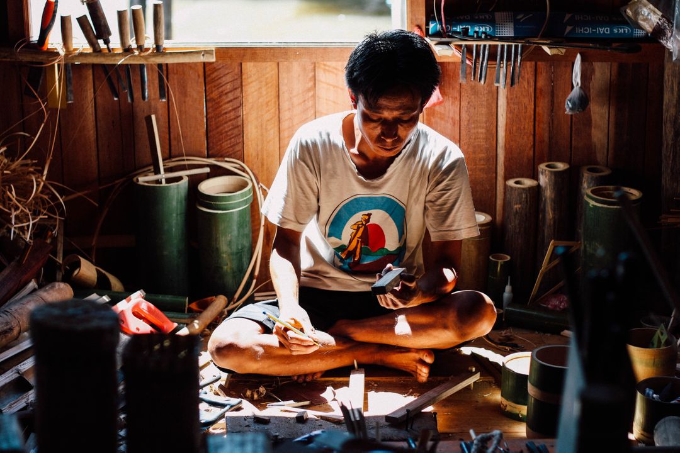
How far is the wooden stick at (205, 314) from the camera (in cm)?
430.1
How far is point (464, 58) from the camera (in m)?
4.453
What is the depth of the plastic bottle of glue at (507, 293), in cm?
461.7
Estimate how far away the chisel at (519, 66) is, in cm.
449.2
